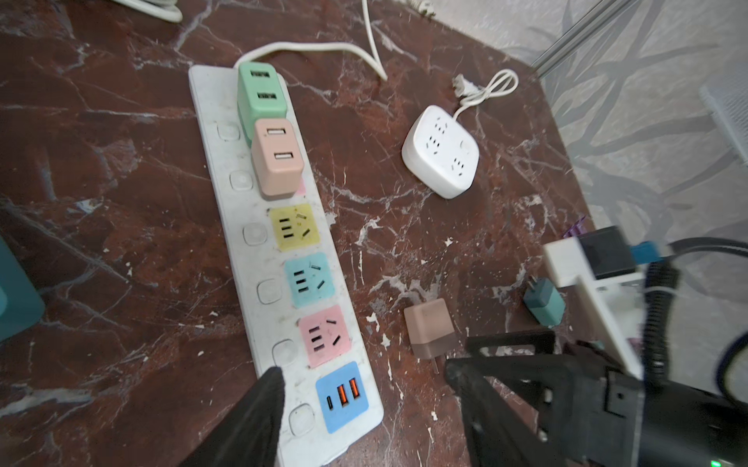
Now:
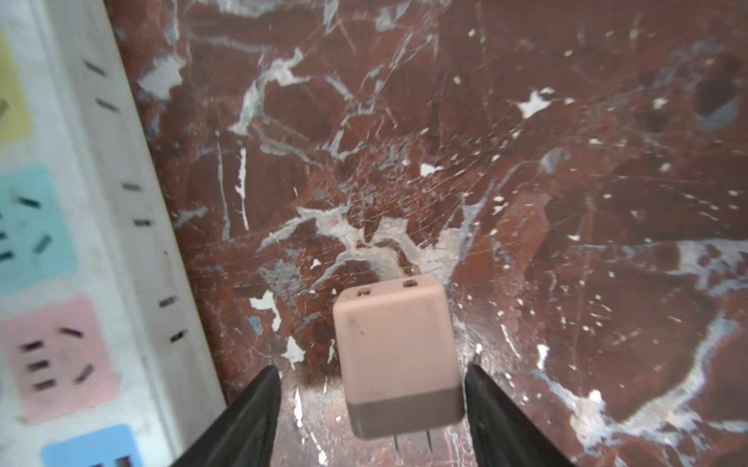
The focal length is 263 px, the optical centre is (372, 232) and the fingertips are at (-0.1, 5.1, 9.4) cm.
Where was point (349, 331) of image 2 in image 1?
[422, 314]
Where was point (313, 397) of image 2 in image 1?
[395, 362]
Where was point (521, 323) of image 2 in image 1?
[459, 319]
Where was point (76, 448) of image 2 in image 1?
[332, 377]
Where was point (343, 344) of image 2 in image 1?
[419, 320]
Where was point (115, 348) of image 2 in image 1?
[349, 326]
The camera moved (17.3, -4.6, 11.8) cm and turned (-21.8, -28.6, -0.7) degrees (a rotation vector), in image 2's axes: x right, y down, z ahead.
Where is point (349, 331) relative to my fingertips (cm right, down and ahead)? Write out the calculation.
In image 1: (422, 314)
Lens distortion: small
Without the rotation = (422, 314) rotated by (21.8, 28.6, 0.7) degrees = (581, 218)
Shift in x = 581 - 349 = 232 px
Pixels from centre = 581 - 372 = 209 px
Depth = (focal length · move right - pixels from centre · move ahead) / shift = (263 · 17.3 - 209 · 11.8) / 232 = (4549.9 - 2466.2) / 232 = 2083.7 / 232 = 9.0 cm
Right of the camera ≈ -0.8 cm
Down from the camera ≈ 3.2 cm
Offset = (right, down, depth) - fingertips = (-0.8, 3.2, 9.0) - (-0.1, 5.1, 9.4) = (-0.7, -1.9, -0.4) cm
Between the fingers? no
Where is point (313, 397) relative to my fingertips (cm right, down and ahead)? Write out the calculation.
In image 1: (395, 362)
Lens distortion: small
Without the rotation = (395, 362) rotated by (21.8, 28.6, 0.7) degrees = (535, 264)
Shift in x = 535 - 313 = 222 px
Pixels from centre = 535 - 372 = 163 px
Depth = (focal length · move right - pixels from centre · move ahead) / shift = (263 · 17.3 - 163 · 11.8) / 222 = (4549.9 - 1923.4) / 222 = 2626.5 / 222 = 11.8 cm
Right of the camera ≈ -2.7 cm
Down from the camera ≈ 6.9 cm
Offset = (right, down, depth) - fingertips = (-2.7, 6.9, 11.8) - (-0.1, 5.1, 9.4) = (-2.6, 1.8, 2.4) cm
Between the fingers? no
